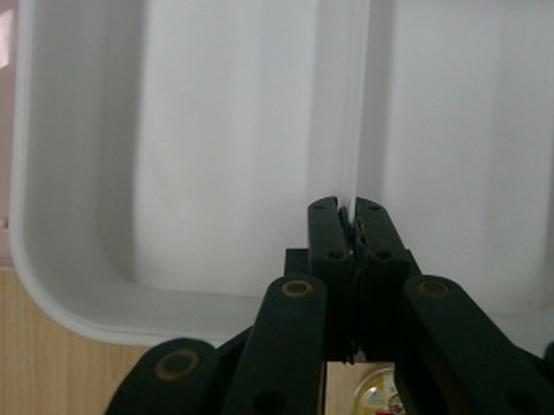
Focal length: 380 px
measured depth of the spot at pixel (123, 348) - 33.1 cm.
range to the spot at pixel (400, 45) - 19.5 cm.
estimated depth of the spot at pixel (122, 350) - 33.2 cm.
